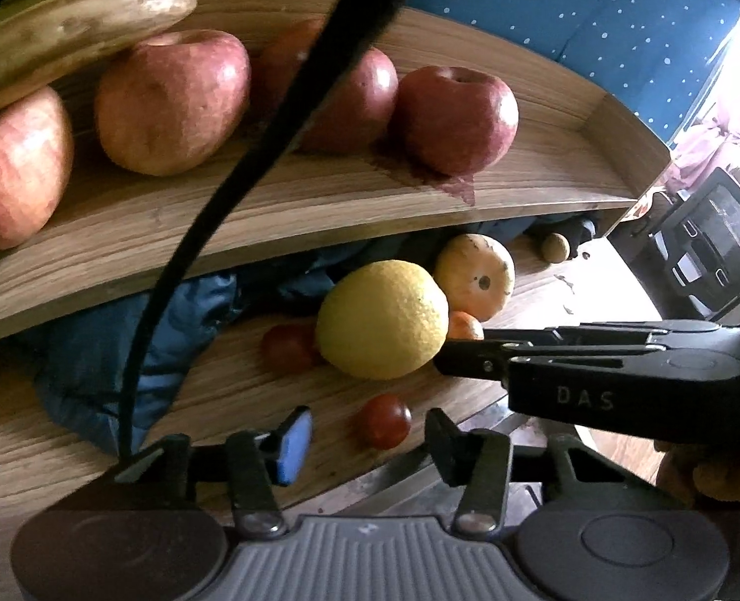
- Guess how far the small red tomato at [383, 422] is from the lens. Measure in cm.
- Roughly 15.4 centimeters
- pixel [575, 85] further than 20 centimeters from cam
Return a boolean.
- True
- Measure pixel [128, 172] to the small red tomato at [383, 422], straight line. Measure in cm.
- Roughly 15.8 centimeters
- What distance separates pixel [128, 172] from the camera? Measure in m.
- Roughly 0.125 meters
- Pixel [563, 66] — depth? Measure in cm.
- Roughly 26.7 centimeters
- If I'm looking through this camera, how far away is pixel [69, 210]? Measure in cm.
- Roughly 10.7 centimeters
